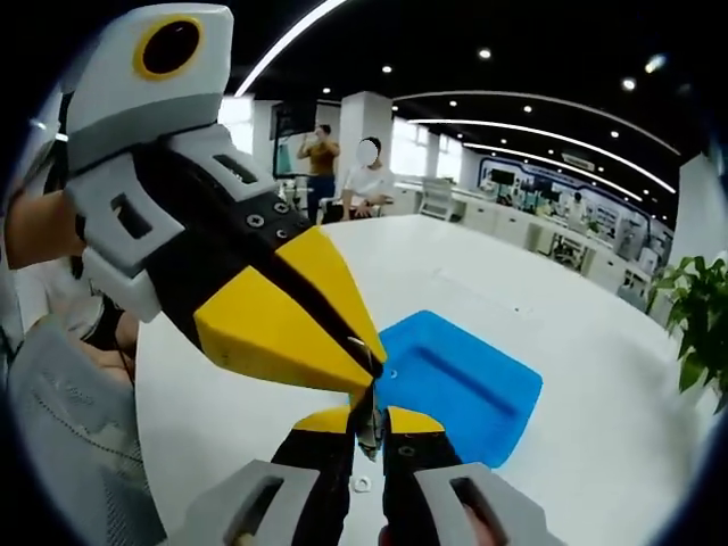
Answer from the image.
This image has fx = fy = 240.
(1) Distance of the point at (346, 458) from the lens? Roughly is fine. Answer in a sentence.
Solution: Seen from the camera, the point at (346, 458) lies at a depth of 6 cm.
(2) For this image, determine the depth of the spot at (367, 435). Roughly is fine. Answer in a sentence.
Solution: The estimated depth of the spot at (367, 435) from the camera is 9 cm.
(3) Tell me how far into the scene the point at (419, 146) sits, measured from the camera. Roughly is fine. Answer in a sentence.
Solution: The distance between the lens and the point at (419, 146) is 484 cm.
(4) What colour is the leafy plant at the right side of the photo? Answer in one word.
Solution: Green
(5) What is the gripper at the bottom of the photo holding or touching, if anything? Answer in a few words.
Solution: A small, shiny metallic object
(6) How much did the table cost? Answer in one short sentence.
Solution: I can't tell the table's price from the photo.
